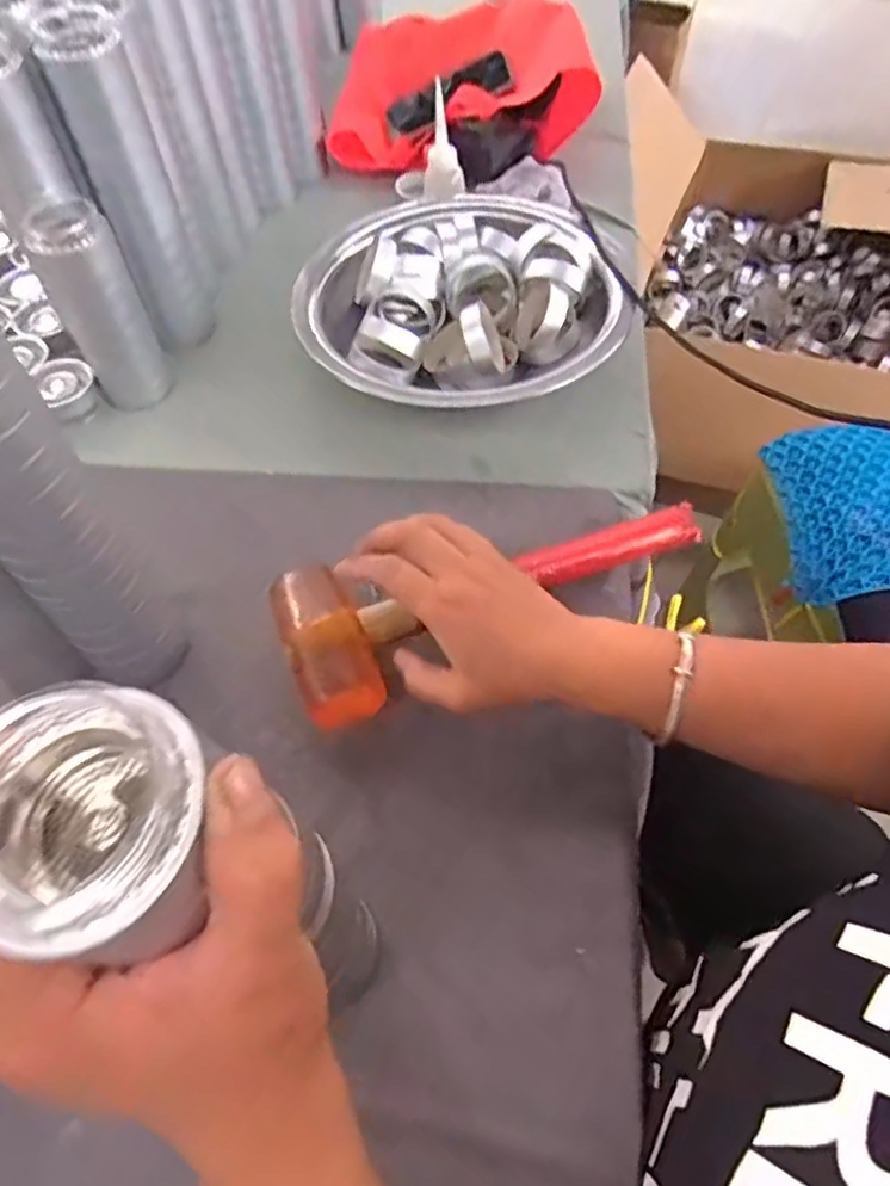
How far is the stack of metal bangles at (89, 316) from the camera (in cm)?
63.6
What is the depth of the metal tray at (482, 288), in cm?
68.4
